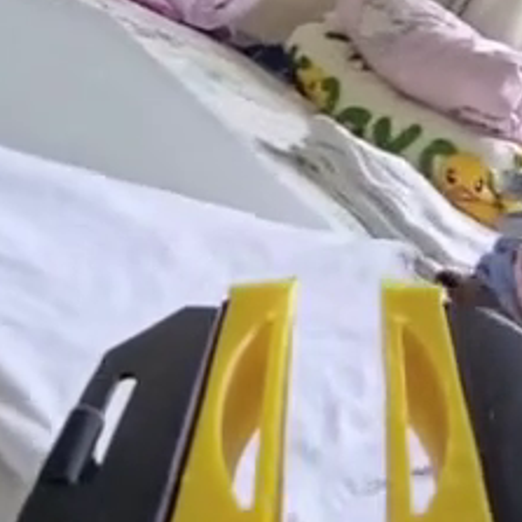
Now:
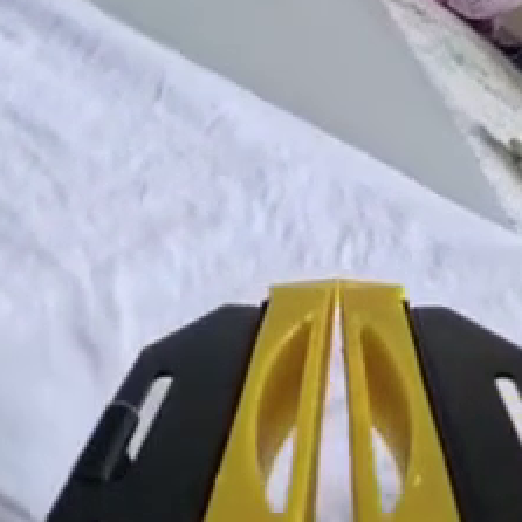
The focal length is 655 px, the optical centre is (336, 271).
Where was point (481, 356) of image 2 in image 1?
moved
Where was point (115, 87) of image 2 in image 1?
[33, 208]
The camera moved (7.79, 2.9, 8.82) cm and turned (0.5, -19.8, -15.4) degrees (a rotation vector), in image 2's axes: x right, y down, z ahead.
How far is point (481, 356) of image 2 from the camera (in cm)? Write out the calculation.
In image 1: it moved, so can't triangulate
Depth ≈ 10.1 cm
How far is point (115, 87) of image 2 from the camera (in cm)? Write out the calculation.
In image 1: (33, 208)
Lens distortion: too large to triangulate
Depth ≈ 30.6 cm
